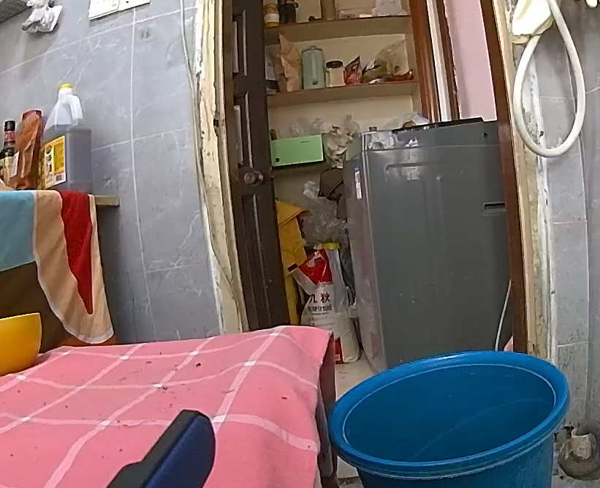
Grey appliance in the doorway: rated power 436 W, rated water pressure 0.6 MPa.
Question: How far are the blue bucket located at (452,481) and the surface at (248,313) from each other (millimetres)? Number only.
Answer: 753

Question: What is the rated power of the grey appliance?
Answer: 436 W

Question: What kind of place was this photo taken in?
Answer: A tiled room in a home

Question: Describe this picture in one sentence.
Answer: A table with a pink checked cloth and a blue tub stand in front of an open doorway, with a grey appliance and cluttered shelves beyond it.

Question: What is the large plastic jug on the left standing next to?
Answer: An orange-brown packet

